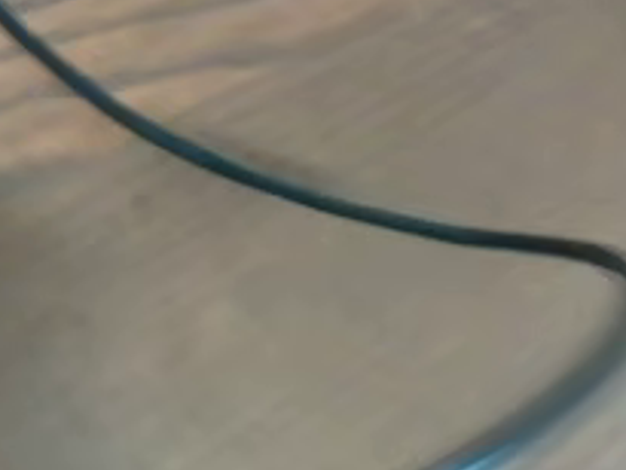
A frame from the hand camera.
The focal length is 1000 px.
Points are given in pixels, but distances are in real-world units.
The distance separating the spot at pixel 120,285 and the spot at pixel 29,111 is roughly 0.053 m.
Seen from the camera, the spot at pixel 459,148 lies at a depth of 0.322 m.
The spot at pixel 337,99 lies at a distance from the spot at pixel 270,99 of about 0.023 m.
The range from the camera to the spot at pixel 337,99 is 0.307 m.
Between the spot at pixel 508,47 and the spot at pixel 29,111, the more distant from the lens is the spot at pixel 508,47.
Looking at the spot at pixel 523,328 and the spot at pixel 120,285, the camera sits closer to the spot at pixel 120,285.
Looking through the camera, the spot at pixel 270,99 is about 0.296 m away.
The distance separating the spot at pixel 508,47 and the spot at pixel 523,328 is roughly 0.099 m.
